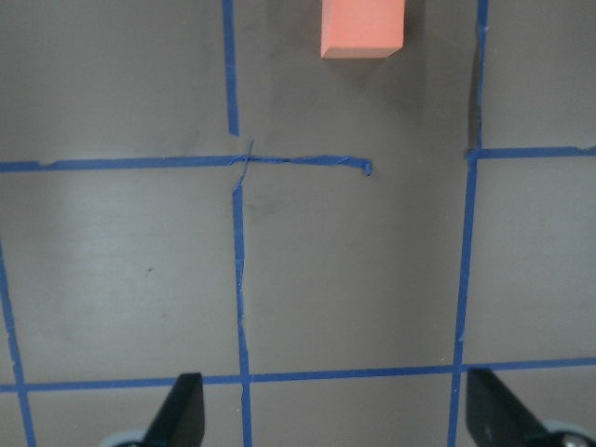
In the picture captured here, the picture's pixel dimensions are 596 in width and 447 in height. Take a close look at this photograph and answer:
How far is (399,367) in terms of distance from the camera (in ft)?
1.612

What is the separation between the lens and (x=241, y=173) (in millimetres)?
433

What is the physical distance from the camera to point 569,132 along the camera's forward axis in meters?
0.438

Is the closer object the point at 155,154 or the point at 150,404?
the point at 155,154

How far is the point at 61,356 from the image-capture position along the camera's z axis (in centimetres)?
47.0

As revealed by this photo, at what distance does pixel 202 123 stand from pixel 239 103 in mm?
41

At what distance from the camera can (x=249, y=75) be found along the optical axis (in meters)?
0.412

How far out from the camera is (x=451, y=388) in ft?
1.644

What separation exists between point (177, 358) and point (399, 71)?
38.0 cm

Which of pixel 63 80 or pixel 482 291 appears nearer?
pixel 63 80

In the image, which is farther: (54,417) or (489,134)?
(54,417)

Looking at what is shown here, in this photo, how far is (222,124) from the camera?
16.58 inches

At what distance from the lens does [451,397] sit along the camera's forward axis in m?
0.504

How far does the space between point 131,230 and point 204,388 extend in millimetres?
196

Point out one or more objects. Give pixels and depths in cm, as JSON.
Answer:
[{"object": "orange block", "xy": [363, 24], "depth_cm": 34.9}]

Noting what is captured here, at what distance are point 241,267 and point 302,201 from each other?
95 millimetres

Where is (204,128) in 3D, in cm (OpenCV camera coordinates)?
(-9.2, -9.3, 42.1)

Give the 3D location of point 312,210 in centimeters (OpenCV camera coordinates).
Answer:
(1.3, -1.4, 44.5)
